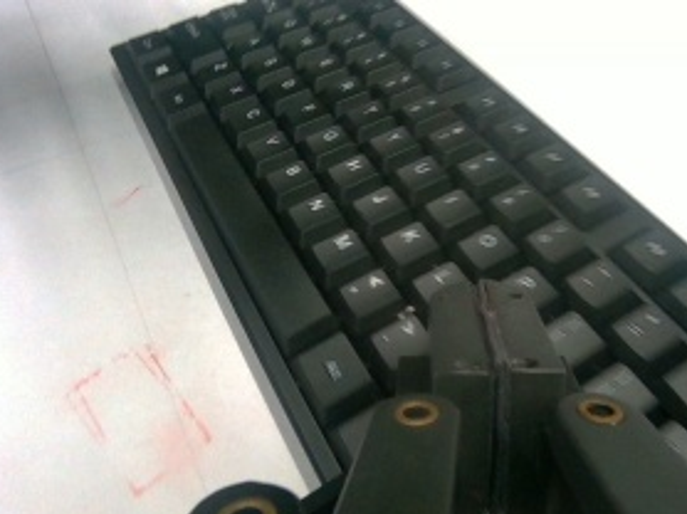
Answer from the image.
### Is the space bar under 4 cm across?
Yes.

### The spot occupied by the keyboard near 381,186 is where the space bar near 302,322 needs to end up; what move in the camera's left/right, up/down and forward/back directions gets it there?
2.0 cm to the right / 4.4 cm up / 3.0 cm forward.

